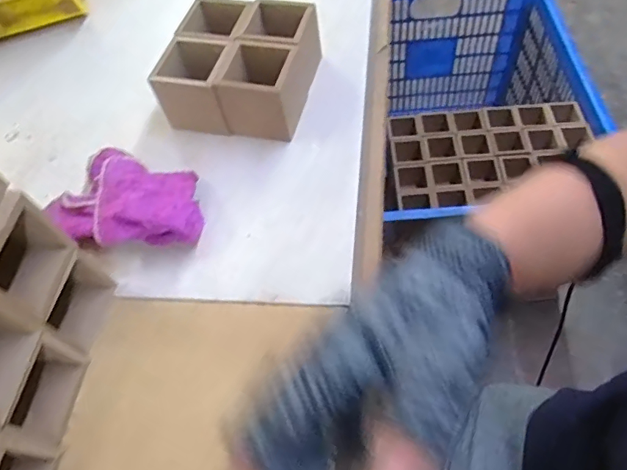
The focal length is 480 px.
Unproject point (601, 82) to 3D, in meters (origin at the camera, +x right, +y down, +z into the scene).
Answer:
(0.876, -0.464, 1.389)

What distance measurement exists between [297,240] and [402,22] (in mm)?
958

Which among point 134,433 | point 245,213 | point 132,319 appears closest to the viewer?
point 134,433

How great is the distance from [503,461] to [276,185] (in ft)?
0.975

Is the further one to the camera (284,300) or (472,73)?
(472,73)

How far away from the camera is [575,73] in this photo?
0.850m

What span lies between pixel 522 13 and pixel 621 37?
64.1 centimetres

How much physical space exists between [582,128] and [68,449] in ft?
2.944

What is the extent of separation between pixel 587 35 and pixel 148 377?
1.716 metres

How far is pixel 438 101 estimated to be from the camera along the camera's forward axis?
1.364 m

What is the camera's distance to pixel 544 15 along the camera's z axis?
38.28 inches

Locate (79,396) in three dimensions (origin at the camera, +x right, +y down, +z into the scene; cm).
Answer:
(-16.3, 11.3, 34.7)

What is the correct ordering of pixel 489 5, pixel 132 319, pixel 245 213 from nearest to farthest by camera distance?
pixel 132 319, pixel 245 213, pixel 489 5

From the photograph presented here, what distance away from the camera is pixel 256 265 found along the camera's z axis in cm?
38.7

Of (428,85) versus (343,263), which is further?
(428,85)

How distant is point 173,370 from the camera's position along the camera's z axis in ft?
1.158

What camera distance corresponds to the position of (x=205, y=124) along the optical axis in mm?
456

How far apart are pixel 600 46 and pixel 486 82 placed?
1.610ft

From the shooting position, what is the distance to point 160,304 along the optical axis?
37.9 centimetres

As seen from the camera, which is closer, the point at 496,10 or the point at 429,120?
the point at 429,120

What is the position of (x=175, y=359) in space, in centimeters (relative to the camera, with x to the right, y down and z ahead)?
(-10.0, 9.1, 35.6)

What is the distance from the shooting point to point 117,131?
0.486 meters

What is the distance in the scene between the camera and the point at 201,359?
13.96 inches
